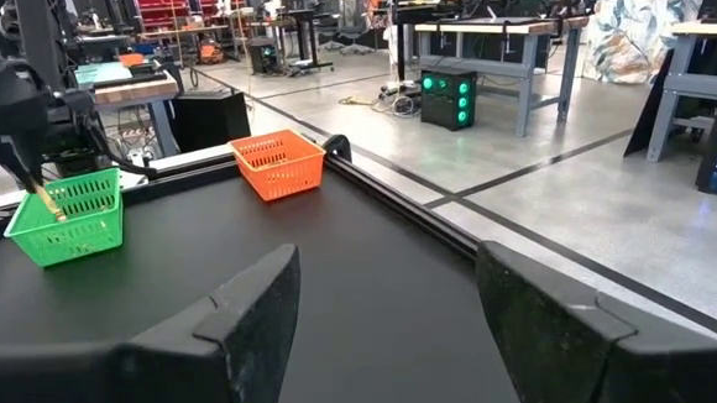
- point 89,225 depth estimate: 46.6 cm.
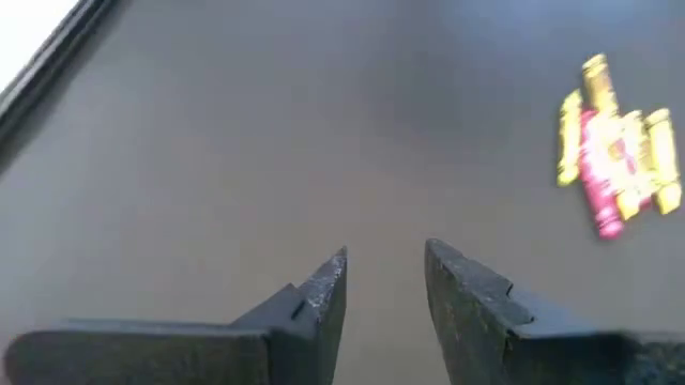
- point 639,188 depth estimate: 26.3 cm.
